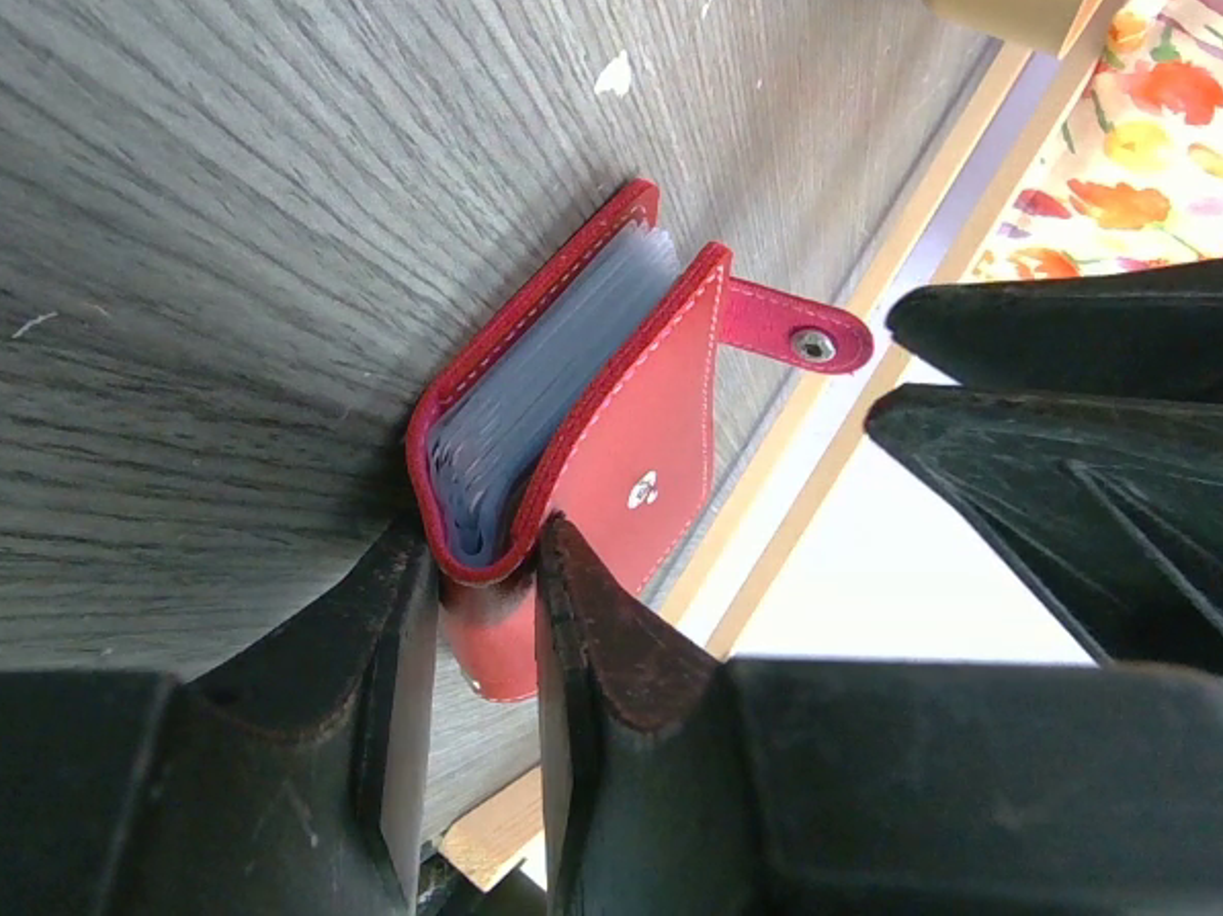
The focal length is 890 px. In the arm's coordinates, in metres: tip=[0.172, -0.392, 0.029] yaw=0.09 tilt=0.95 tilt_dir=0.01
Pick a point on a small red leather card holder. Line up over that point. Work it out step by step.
Small red leather card holder: at (629, 445)
Spot straight below the gripper: (419, 499)
Offset right in the image ≈ 0.025 m
Offset up in the image ≈ 0.009 m
Image right, in the arm's axes = (cos(yaw), sin(yaw)) = (cos(0.09), sin(0.09)) = (0.996, 0.090)
Image up, in the arm's axes = (-sin(yaw), cos(yaw)) = (-0.090, 0.996)
Move = offset right * image right + offset up * image up = 0.025 * (0.996, 0.090) + 0.009 * (-0.090, 0.996) = (0.024, 0.011) m
Goal = tip + move = (0.172, -0.392) + (0.024, 0.011) = (0.196, -0.381) m
Length of the move = sqrt(0.024^2 + 0.011^2) = 0.026 m
Lined up before the move (within 0.02 m)? 0.026 >= 0.02, so no
